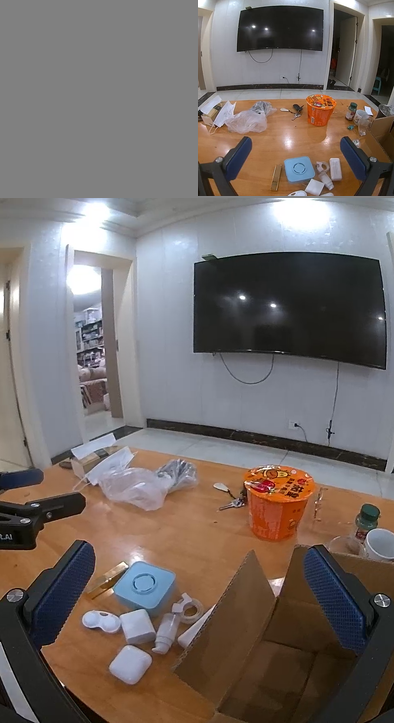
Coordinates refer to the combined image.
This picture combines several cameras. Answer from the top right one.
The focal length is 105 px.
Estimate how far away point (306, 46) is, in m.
1.605
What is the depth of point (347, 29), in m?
2.014
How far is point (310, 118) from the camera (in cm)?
47.4
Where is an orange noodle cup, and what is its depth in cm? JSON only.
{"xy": [320, 112], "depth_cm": 42.3}
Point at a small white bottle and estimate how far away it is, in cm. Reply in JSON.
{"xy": [326, 179], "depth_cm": 23.7}
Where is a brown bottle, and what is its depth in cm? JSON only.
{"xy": [352, 111], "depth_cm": 48.5}
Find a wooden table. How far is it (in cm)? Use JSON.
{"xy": [279, 138], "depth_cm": 40.0}
